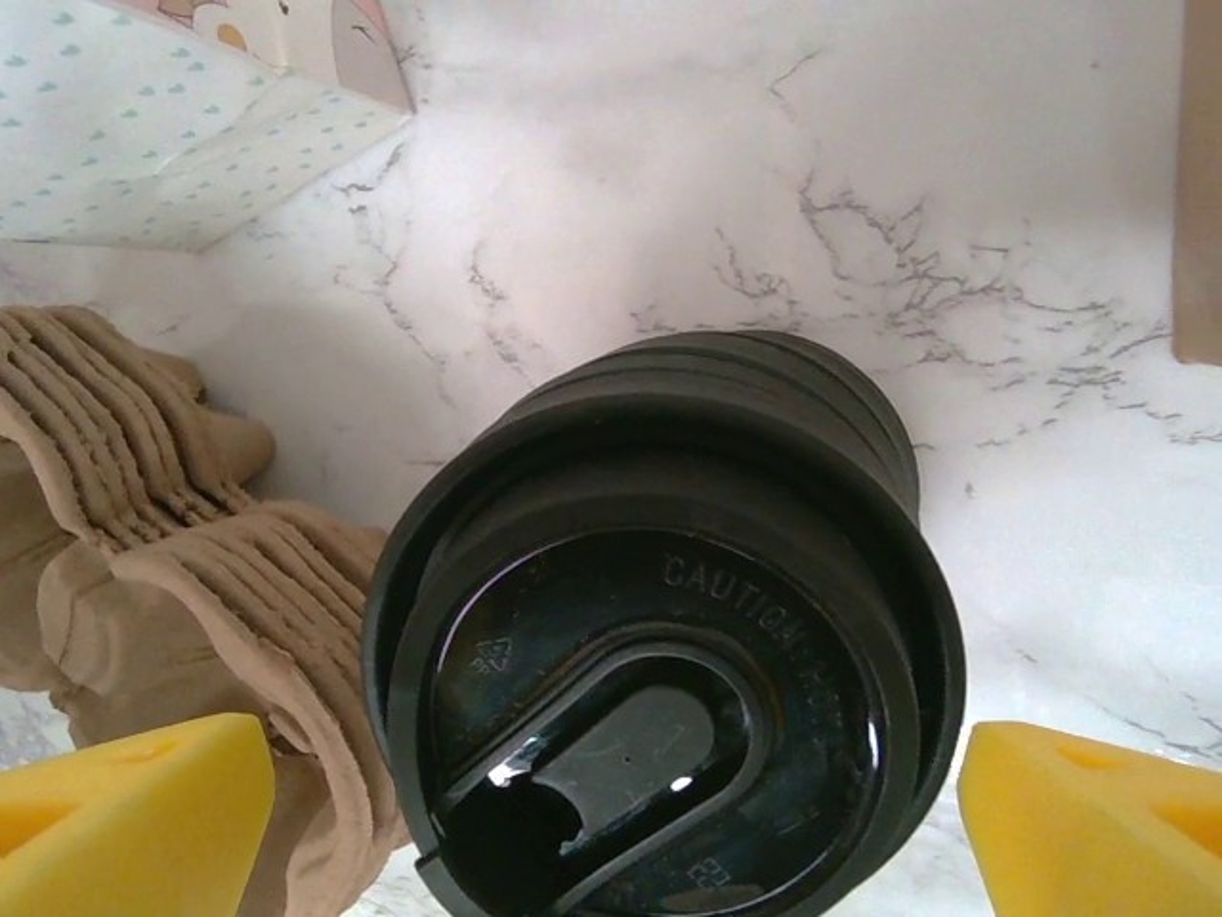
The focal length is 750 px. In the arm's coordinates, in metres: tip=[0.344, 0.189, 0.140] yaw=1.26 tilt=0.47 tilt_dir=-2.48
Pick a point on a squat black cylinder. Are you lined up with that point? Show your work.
Squat black cylinder: at (663, 644)
Where the gripper would land: (627, 739)
Offset right in the picture ≈ 0.003 m
Offset up in the picture ≈ 0.013 m
Picture right, in the arm's axes = (cos(yaw), sin(yaw)) = (cos(1.26), sin(1.26)) = (0.306, 0.952)
Picture up, in the arm's axes = (-sin(yaw), cos(yaw)) = (-0.952, 0.306)
Move = offset right * picture right + offset up * picture up = 0.003 * (0.306, 0.952) + 0.013 * (-0.952, 0.306) = (-0.011, 0.007) m
New position = tip + move = (0.344, 0.189) + (-0.011, 0.007) = (0.333, 0.196) m
Distance to move = sqrt((-0.011)^2 + 0.007^2) = 0.013 m
Lined up (within 0.02 m)? 0.013 < 0.02, so yes
